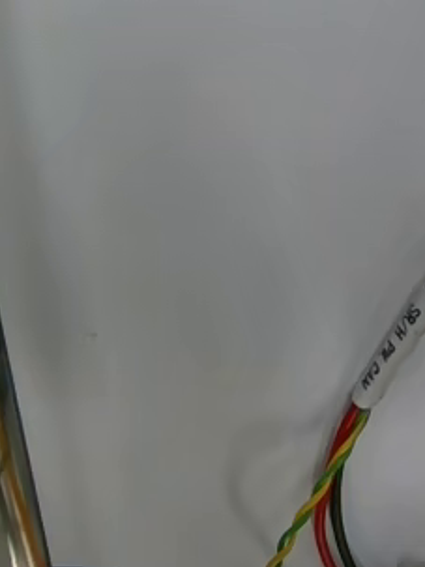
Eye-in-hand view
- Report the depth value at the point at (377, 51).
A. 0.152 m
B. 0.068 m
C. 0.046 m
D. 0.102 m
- D
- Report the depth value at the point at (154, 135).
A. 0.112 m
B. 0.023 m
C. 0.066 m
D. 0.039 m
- A
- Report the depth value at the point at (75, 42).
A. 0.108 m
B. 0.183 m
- A
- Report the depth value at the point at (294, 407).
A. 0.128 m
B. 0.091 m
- A
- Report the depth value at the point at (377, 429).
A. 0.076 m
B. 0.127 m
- B
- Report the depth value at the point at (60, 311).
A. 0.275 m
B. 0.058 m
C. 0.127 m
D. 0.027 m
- C
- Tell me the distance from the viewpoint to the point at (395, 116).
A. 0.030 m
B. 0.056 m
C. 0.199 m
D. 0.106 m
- D
